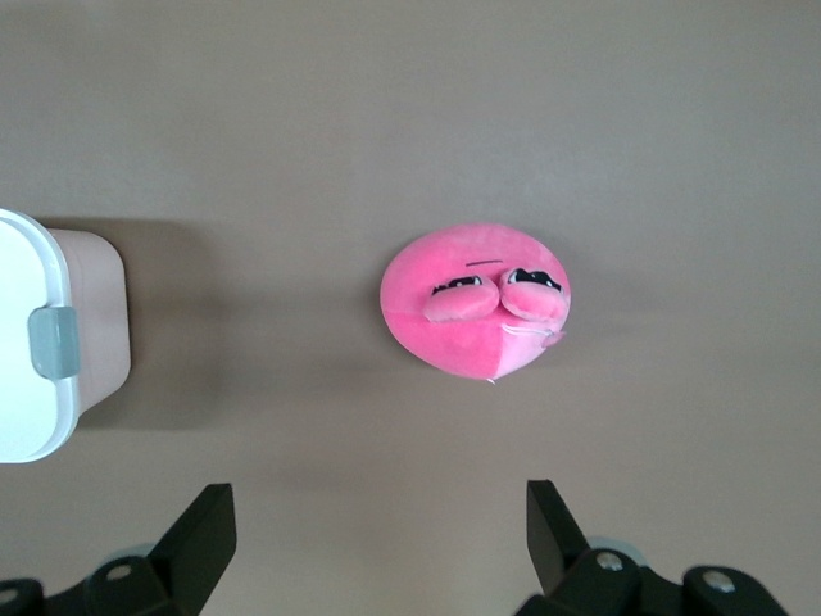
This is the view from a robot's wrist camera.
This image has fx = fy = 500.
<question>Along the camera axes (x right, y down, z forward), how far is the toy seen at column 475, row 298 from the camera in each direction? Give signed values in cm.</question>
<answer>[4.8, -0.9, 38.9]</answer>
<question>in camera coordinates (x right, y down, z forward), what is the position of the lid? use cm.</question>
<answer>[-33.2, 0.9, 43.6]</answer>
